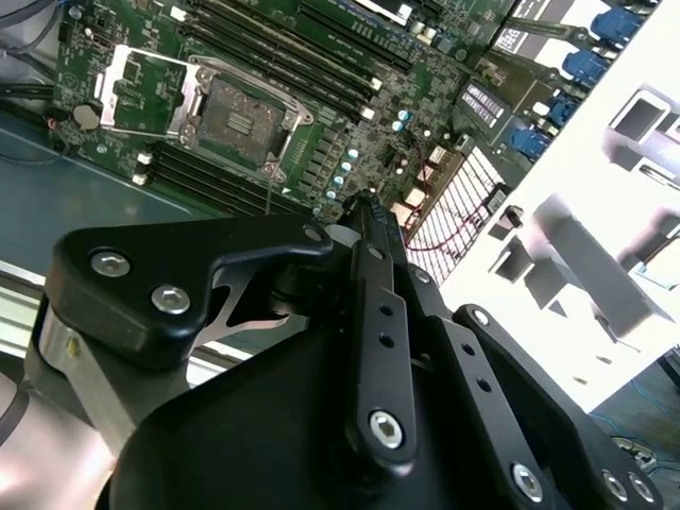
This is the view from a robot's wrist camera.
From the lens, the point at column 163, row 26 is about 304mm away.
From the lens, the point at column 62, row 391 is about 85mm away.
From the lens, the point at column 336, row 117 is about 334mm away.
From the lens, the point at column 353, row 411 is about 65mm away.
